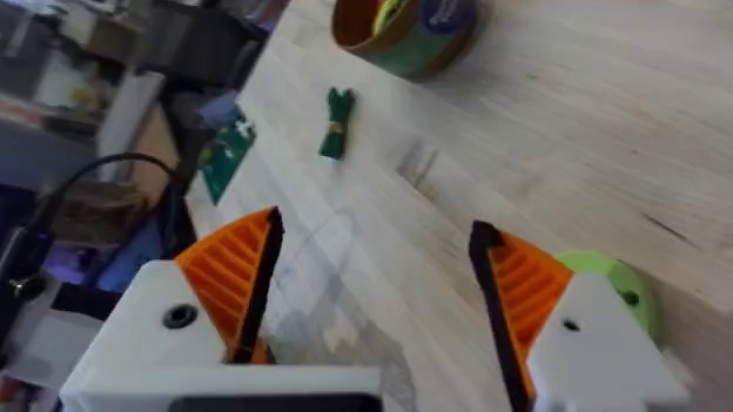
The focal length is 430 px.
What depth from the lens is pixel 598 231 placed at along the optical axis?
30.6 centimetres

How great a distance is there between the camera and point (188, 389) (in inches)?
4.40

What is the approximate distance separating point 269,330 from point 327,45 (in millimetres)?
437

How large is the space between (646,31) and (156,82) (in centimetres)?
198.6

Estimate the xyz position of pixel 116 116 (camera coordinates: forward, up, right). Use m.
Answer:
(2.339, 0.485, -1.353)

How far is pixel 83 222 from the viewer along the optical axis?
1.29 m

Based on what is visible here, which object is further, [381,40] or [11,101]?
[11,101]

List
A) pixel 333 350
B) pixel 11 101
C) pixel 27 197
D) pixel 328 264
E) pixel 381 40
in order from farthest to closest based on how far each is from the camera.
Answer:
1. pixel 11 101
2. pixel 27 197
3. pixel 328 264
4. pixel 333 350
5. pixel 381 40

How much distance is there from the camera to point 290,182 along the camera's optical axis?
64.0 cm

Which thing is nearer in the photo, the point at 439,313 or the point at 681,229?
the point at 681,229

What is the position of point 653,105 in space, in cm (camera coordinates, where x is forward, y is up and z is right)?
(30.0, 7.2, 20.3)

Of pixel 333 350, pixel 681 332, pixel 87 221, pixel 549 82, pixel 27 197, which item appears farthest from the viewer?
pixel 27 197

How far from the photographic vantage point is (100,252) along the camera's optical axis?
1.62 meters

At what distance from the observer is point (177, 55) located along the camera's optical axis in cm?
154.5

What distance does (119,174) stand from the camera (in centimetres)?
188.7

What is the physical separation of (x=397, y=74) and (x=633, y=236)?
0.964 feet

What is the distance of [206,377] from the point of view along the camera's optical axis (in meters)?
0.12

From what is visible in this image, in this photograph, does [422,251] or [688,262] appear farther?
[422,251]

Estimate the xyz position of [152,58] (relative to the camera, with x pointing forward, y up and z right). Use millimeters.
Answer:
(1492, 514, -743)

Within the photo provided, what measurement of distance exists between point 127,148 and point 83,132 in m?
1.12

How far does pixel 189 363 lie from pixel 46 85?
19.445 feet

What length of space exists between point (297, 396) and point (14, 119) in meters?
3.23

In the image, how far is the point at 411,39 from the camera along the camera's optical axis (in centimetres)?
41.2
